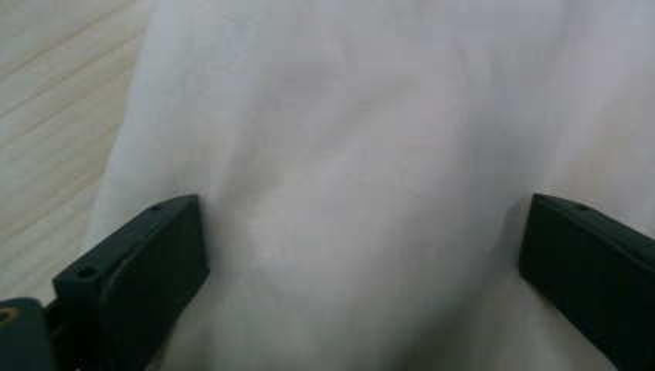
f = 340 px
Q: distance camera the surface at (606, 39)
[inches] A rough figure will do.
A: 5
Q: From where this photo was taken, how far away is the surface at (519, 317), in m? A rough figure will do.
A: 0.09
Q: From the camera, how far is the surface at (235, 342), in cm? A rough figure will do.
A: 8
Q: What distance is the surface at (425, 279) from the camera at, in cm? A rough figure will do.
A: 9
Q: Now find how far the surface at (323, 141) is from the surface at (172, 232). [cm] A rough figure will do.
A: 5
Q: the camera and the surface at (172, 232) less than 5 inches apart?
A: yes
